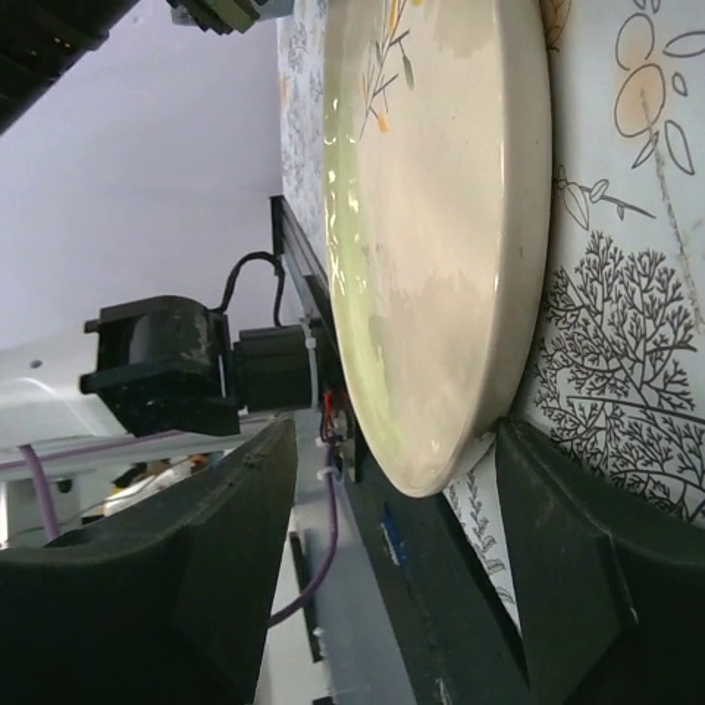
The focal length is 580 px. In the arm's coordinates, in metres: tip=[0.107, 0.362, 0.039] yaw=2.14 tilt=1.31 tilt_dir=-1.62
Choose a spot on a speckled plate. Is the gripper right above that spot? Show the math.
Speckled plate: pixel (438, 99)
Going straight down, the gripper lands at: (460, 425)
Offset right in the picture ~ -0.039 m
Offset up in the picture ~ 0.087 m
Picture right, in the arm's axes = (cos(yaw), sin(yaw)) = (cos(2.14), sin(2.14)) = (-0.539, 0.842)
Picture up, in the arm's axes = (-sin(yaw), cos(yaw)) = (-0.842, -0.539)
Move = offset right * picture right + offset up * picture up = -0.039 * (-0.539, 0.842) + 0.087 * (-0.842, -0.539) = (-0.052, -0.080) m
New position = tip + move = (0.107, 0.362) + (-0.052, -0.080) = (0.055, 0.282) m
Distance to move = sqrt((-0.052)**2 + (-0.080)**2) = 0.095 m
Lined up (within 0.02 m)? 0.095 >= 0.02, so no
